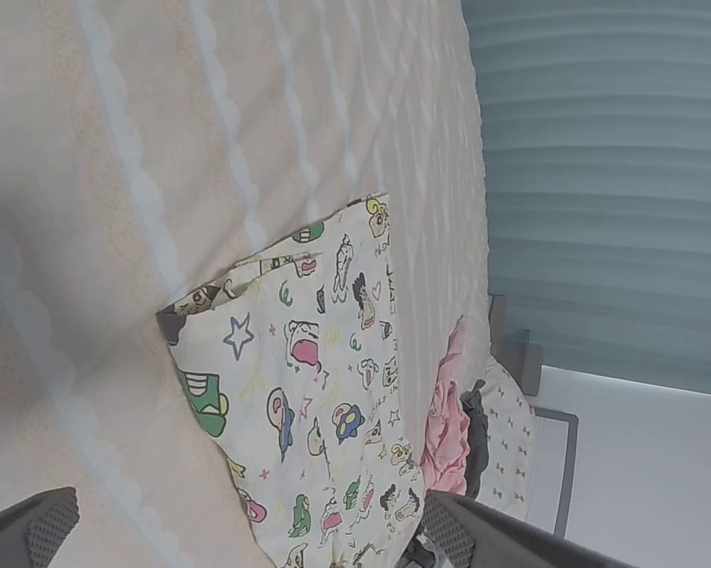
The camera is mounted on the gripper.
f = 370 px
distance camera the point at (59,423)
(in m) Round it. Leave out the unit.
0.12

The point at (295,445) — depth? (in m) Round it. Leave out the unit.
0.27

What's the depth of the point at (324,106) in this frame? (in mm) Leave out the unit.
315

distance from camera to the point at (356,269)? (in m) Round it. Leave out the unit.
0.38

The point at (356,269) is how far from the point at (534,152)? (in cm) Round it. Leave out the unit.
132

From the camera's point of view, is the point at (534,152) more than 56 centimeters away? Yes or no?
yes

